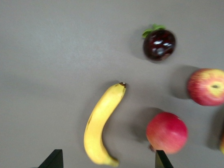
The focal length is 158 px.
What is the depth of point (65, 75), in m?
0.34
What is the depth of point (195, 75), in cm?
29.6
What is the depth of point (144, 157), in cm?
36.9
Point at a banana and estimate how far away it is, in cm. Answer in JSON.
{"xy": [101, 125], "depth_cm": 32.2}
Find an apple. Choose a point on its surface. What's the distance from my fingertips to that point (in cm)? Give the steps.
Where the fingertips would meet: pixel (108, 158), depth ≈ 16.4 cm
Apple: pixel (210, 86), depth ≈ 27.7 cm
Ahead = object depth - fingertip depth = 27.7 - 16.4 = 11.3 cm
Right of the fingertips ≈ 17.2 cm
Down from the fingertips ≈ -8.5 cm
Straight-line distance = sqrt(ahead^2 + right^2 + down^2) = sqrt(11.3^2 + 17.2^2 + (-8.5)^2) = 22.3 cm
